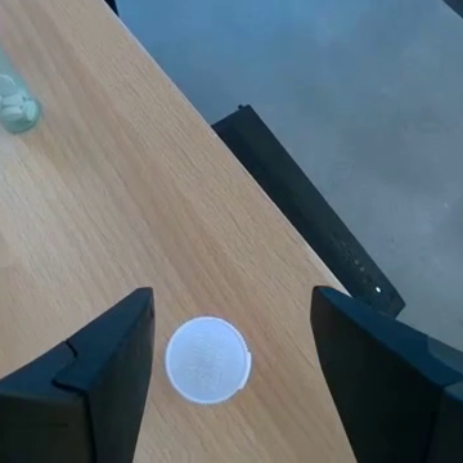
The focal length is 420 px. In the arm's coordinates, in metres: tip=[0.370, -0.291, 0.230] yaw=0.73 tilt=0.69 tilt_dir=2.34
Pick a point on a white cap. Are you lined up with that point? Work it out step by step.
White cap: pixel (207, 351)
Going straight down, the gripper lands at: (229, 333)
Gap right in the picture ≈ -0.009 m
Gap up in the picture ≈ -0.012 m
Picture right, in the arm's axes = (cos(yaw), sin(yaw)) = (cos(0.73), sin(0.73)) = (0.745, 0.667)
Picture up, in the arm's axes = (-sin(yaw), cos(yaw)) = (-0.667, 0.745)
Move = gap right * picture right + gap up * picture up = -0.009 * (0.745, 0.667) + (-0.012) * (-0.667, 0.745) = (0.001, -0.015) m
Target = tip + move = (0.370, -0.291) + (0.001, -0.015) = (0.371, -0.306) m
Length of the move = sqrt(0.001^2 + (-0.015)^2) = 0.015 m
Lined up (within 0.02 m)? 0.015 < 0.02, so yes
